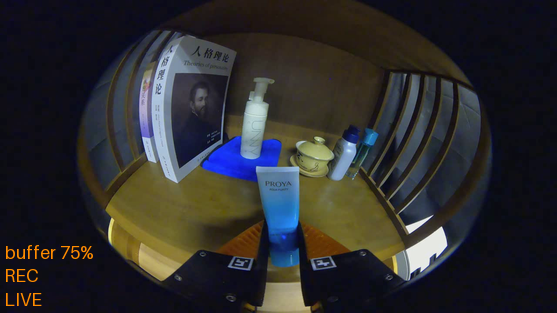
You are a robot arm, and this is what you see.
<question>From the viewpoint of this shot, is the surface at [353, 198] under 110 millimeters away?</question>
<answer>No</answer>
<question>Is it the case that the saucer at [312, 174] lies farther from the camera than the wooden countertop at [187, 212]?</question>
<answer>Yes</answer>
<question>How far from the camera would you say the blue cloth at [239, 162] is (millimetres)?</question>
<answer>About 249 millimeters</answer>
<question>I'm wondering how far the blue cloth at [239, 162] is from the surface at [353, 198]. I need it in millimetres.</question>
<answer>About 236 millimeters</answer>
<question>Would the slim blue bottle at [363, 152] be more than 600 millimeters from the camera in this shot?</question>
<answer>No</answer>
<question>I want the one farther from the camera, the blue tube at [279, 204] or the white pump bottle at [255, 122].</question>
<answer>The white pump bottle</answer>
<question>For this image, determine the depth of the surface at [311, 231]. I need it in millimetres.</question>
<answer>About 113 millimeters</answer>
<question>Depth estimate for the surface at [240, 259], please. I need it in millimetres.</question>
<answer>About 61 millimeters</answer>
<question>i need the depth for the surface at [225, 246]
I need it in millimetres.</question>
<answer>About 80 millimeters</answer>
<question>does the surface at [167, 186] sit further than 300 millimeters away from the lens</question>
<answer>No</answer>
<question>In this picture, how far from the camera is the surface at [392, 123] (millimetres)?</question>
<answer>About 247 millimeters</answer>
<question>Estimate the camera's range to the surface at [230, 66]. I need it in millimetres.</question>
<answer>About 205 millimeters</answer>
